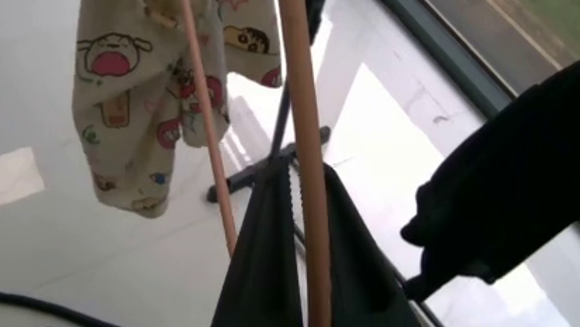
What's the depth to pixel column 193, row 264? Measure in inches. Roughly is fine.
43
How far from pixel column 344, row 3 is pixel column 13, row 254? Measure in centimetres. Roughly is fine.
134
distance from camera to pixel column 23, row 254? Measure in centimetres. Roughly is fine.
102
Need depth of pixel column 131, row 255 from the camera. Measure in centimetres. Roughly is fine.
108
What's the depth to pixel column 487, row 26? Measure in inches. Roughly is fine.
57
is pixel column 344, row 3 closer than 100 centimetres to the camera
No
